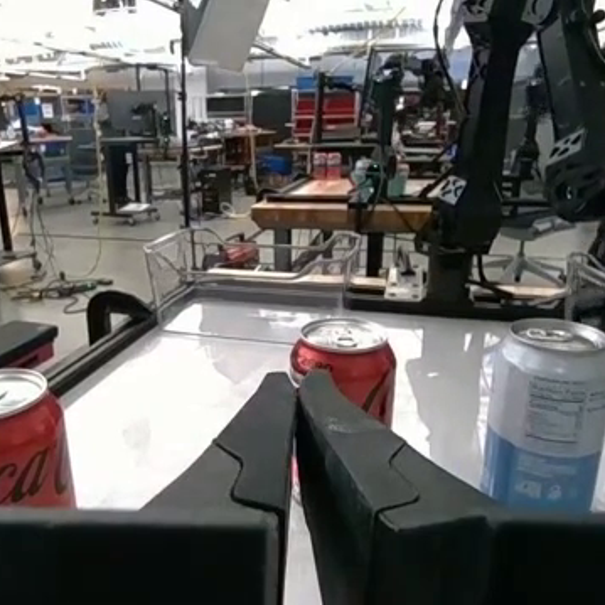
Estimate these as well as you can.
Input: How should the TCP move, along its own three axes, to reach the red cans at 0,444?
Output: 5.0 inches left, 3.6 inches down, 4.7 inches forward
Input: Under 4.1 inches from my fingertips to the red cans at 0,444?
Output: No
